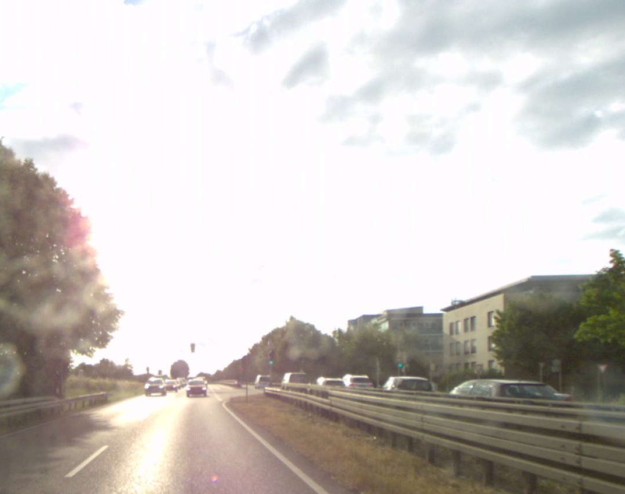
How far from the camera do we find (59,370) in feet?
85.3

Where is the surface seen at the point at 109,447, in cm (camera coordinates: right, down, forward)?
(-493, 472, 1164)

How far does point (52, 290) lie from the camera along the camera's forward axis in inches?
958

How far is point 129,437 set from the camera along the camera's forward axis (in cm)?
1359

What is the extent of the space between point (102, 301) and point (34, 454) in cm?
2090

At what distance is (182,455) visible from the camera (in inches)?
403

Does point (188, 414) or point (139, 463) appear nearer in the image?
point (139, 463)

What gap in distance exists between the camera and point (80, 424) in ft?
56.5

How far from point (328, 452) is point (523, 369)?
66.7m

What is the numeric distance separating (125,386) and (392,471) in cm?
6274

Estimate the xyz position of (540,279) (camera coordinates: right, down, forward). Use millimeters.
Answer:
(29301, 5367, 81946)

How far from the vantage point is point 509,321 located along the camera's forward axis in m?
70.8

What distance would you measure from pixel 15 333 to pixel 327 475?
20.1m

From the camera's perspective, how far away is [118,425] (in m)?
17.0

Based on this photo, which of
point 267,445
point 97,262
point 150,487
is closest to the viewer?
point 150,487

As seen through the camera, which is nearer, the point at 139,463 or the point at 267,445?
the point at 139,463

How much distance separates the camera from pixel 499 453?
6.73 metres

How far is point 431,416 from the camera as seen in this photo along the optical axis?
29.1ft

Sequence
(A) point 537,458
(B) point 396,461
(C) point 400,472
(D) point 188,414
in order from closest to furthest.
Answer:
(A) point 537,458
(C) point 400,472
(B) point 396,461
(D) point 188,414

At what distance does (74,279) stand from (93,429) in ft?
41.1

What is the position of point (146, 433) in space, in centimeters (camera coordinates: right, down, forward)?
(-485, 531, 1433)

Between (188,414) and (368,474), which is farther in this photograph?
(188,414)

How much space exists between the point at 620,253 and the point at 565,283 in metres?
44.7
